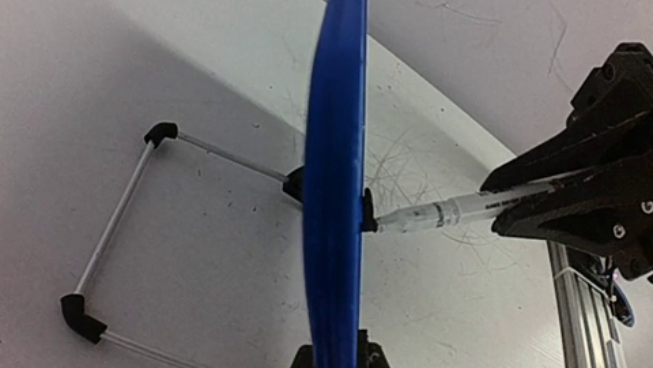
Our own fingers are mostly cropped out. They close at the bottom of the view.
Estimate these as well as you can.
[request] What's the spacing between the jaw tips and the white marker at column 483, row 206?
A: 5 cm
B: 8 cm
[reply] B
